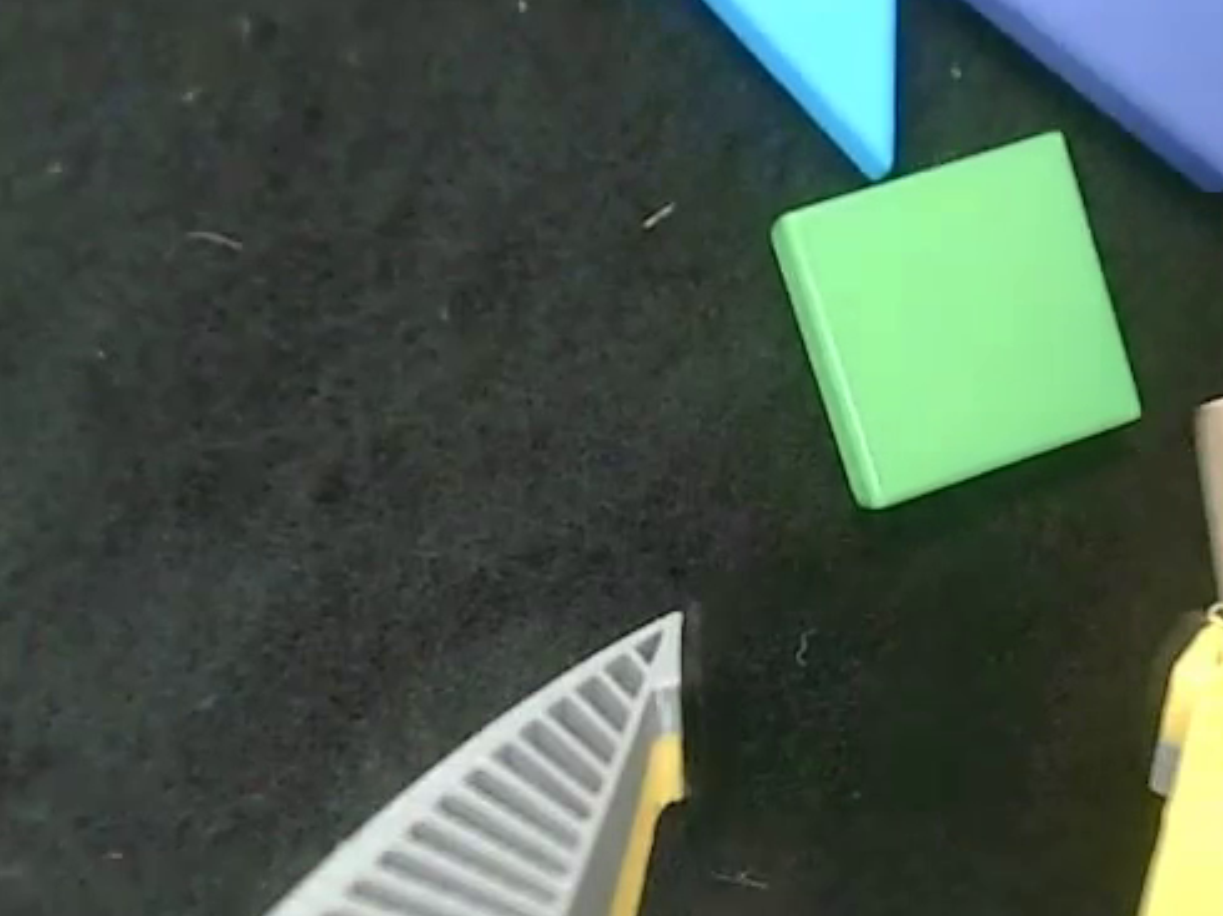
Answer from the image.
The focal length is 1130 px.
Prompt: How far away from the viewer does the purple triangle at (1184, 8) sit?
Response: 13.1 cm.

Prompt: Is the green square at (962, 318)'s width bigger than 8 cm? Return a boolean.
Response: false

